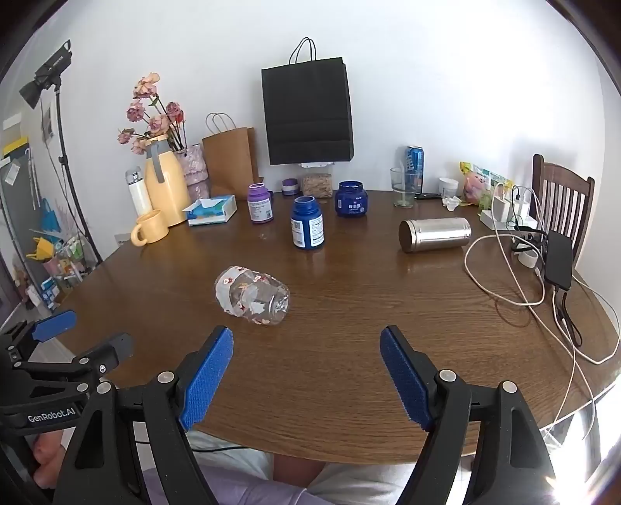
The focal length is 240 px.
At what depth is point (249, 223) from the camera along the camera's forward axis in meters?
0.64

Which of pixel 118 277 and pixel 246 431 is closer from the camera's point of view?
pixel 246 431

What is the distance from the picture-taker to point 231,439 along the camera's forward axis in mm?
189

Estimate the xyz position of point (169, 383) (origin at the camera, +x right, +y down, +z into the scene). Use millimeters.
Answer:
(-47, 41, 64)

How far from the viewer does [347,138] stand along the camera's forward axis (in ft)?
1.97

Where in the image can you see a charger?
(559, 260)

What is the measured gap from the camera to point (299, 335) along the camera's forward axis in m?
0.31

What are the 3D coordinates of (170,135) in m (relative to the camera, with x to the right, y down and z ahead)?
(-0.480, -0.447, 0.650)

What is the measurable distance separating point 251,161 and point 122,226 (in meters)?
1.05

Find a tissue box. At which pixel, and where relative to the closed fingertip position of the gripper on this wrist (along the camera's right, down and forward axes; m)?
(212, 209), offset (-0.275, -0.189, 0.504)

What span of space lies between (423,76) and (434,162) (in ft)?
1.02

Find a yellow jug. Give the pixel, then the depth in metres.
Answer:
[163,190], 0.636 metres

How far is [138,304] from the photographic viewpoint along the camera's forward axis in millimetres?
380

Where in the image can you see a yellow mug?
(150, 233)

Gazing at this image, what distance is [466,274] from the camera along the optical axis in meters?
0.37

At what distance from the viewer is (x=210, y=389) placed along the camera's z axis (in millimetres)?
78

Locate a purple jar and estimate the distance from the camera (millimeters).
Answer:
[260, 203], 592 millimeters

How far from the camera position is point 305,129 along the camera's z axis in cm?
61.5

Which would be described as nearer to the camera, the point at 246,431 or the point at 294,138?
the point at 246,431

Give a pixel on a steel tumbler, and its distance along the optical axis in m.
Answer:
(435, 234), 0.407 m

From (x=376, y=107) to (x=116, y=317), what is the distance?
0.90 m

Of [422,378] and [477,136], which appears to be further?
[477,136]

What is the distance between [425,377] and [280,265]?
1.298 feet
